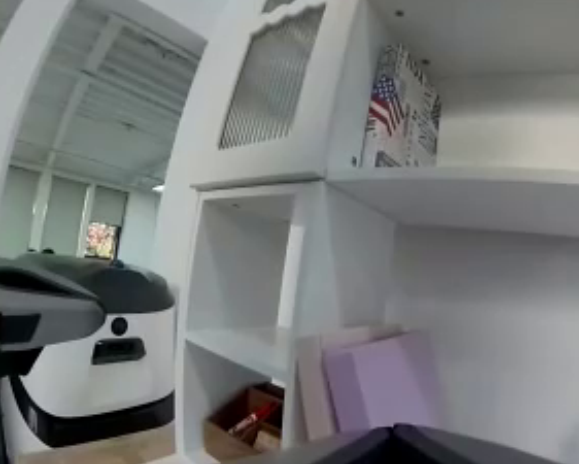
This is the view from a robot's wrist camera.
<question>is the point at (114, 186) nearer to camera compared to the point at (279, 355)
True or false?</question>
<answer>False</answer>
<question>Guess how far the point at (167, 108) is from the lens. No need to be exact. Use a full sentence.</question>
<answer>The camera's distance to the point at (167, 108) comes out to 3.2 metres.</answer>
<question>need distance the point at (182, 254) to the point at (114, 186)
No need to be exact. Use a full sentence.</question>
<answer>The segment joining the point at (182, 254) and the point at (114, 186) has a length of 5.7 metres.</answer>
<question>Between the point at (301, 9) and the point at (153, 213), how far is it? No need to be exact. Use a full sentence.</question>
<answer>As the crow flies, the point at (153, 213) to the point at (301, 9) is 5.8 metres.</answer>
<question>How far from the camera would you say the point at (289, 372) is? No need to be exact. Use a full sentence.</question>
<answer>The point at (289, 372) appears at a camera distance of 0.4 metres.</answer>
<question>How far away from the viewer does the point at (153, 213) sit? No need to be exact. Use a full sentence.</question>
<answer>In camera coordinates, the point at (153, 213) has a depth of 5.7 metres.</answer>
